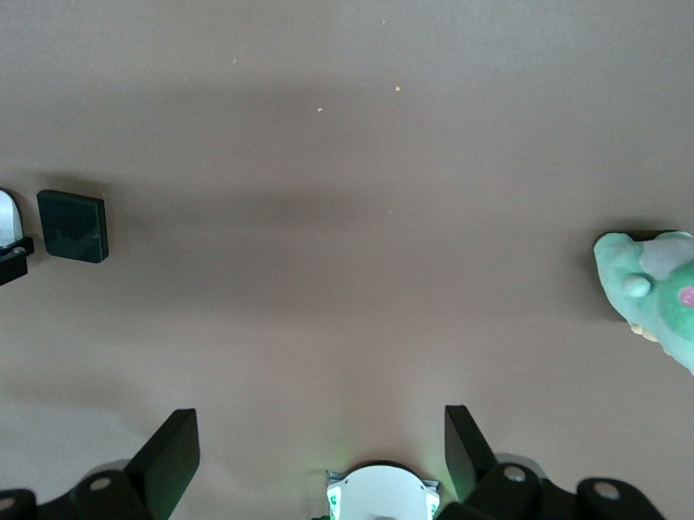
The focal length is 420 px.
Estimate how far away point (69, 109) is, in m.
0.460
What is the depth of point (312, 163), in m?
0.469
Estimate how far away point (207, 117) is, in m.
0.454
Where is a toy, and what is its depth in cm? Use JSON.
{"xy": [655, 294], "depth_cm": 40.0}
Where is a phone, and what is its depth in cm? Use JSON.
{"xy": [73, 225], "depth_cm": 50.6}
